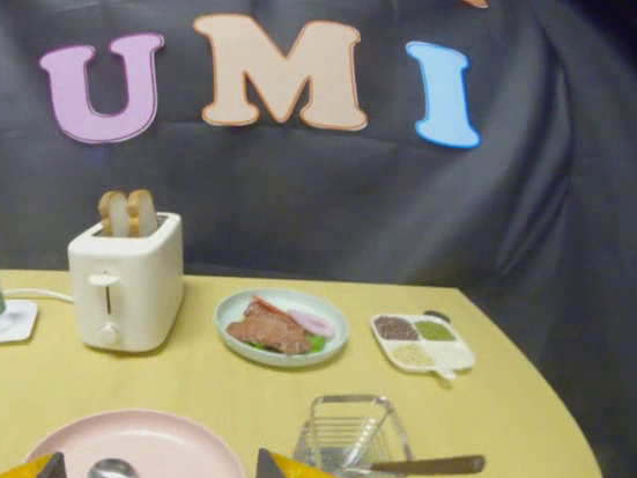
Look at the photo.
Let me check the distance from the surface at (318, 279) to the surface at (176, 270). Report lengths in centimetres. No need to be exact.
42 cm.
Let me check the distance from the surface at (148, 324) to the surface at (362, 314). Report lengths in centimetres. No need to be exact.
40 cm.
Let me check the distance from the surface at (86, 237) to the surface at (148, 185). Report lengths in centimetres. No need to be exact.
37 cm.
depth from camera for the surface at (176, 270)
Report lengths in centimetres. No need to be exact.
56 cm.
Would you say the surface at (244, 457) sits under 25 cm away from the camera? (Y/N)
N.
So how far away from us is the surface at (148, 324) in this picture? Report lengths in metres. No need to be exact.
0.44 m.
